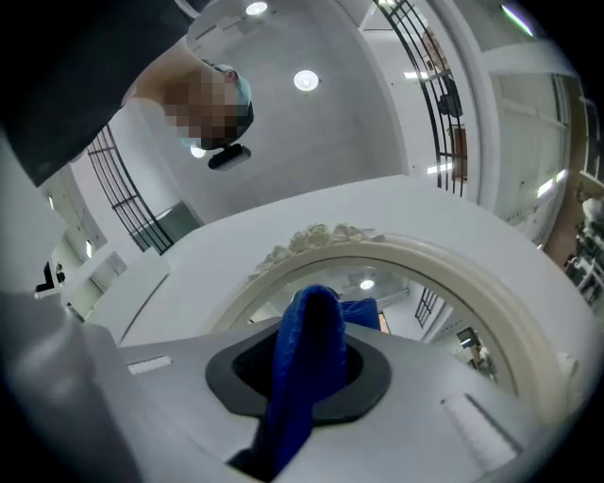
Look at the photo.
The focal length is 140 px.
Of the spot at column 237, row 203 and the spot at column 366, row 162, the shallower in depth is the spot at column 366, row 162.
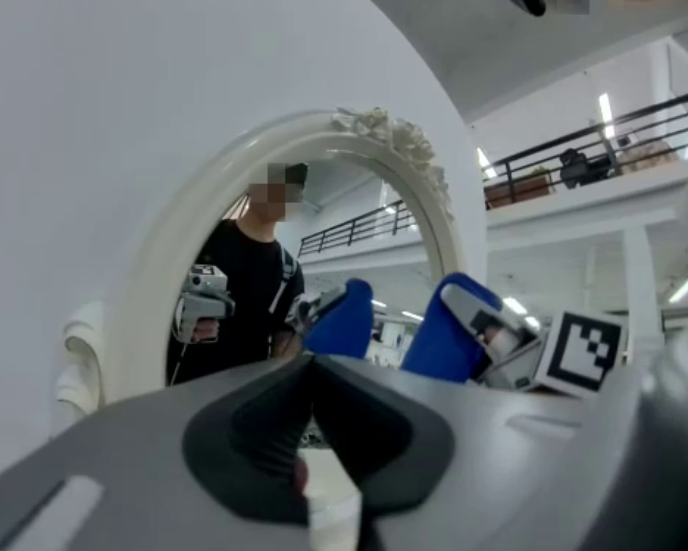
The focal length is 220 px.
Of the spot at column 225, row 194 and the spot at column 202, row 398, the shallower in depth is the spot at column 202, row 398.
